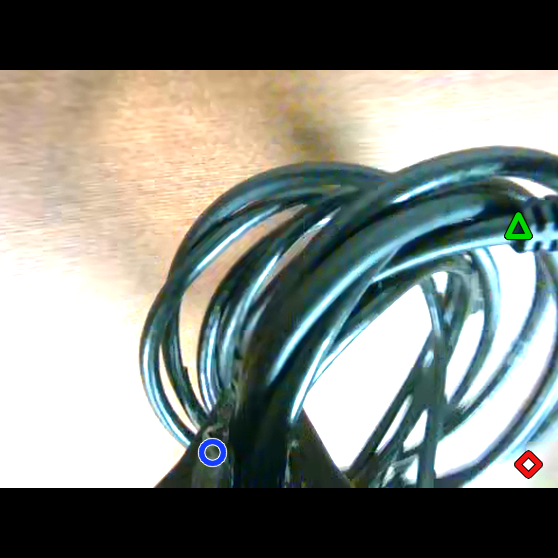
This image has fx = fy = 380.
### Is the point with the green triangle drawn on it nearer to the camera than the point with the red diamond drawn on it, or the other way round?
point with the green triangle drawn on it

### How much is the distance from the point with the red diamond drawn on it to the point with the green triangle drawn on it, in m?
0.286

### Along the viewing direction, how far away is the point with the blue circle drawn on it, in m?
0.064

